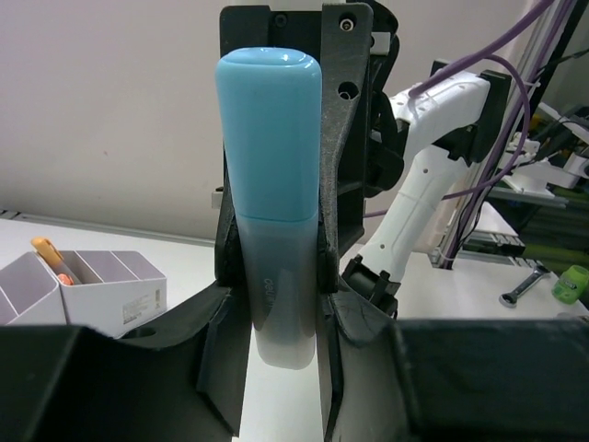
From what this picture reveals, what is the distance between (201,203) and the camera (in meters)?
0.820

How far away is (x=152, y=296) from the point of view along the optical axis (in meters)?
0.565

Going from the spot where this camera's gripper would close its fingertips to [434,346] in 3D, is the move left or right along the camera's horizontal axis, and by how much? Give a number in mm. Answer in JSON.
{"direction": "right", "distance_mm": 19}

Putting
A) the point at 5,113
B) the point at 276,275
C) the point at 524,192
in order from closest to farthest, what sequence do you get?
the point at 276,275 < the point at 5,113 < the point at 524,192

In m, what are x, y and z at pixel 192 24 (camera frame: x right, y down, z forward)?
(-0.185, -0.356, 0.630)

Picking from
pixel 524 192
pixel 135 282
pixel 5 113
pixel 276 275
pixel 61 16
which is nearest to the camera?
pixel 276 275

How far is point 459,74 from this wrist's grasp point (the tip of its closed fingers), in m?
0.378

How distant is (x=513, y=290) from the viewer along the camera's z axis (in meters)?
0.798

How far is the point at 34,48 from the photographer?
0.649 metres

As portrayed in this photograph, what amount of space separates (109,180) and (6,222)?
21.3cm

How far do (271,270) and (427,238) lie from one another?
2.685 ft

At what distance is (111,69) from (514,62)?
0.741 metres

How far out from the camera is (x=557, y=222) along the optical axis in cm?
307.0

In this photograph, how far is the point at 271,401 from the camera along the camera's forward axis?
1.635ft

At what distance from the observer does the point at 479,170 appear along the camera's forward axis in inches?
27.97

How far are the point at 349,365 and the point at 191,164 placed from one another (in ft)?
2.541

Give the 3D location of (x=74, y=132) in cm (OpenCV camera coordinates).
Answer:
(-45.8, -19.2, 73.0)

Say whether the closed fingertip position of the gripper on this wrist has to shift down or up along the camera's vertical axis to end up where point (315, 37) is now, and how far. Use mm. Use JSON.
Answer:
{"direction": "up", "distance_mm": 99}

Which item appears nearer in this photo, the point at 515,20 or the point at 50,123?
the point at 515,20

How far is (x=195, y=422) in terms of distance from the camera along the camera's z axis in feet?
0.226

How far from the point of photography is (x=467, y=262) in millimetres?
891

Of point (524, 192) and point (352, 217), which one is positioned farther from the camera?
point (524, 192)

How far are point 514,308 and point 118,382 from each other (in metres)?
0.879

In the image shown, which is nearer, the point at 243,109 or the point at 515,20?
the point at 243,109

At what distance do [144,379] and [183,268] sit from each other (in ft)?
2.272

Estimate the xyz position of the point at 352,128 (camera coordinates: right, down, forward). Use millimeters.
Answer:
(23, -41, 152)

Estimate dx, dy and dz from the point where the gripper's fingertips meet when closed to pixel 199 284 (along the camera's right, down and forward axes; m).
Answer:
(-0.178, 0.095, 0.525)
